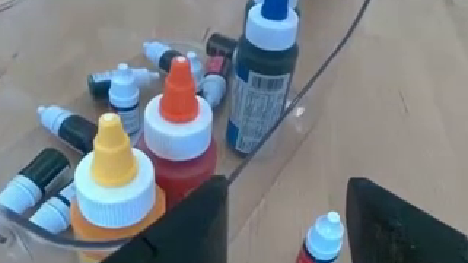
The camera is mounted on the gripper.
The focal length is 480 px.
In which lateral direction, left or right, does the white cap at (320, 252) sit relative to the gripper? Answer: Right.
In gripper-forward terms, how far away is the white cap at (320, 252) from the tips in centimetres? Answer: Roughly 9.7 centimetres.
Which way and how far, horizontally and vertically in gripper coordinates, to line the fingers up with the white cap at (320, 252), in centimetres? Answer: Right: 2.5 centimetres, down: 8.2 centimetres.
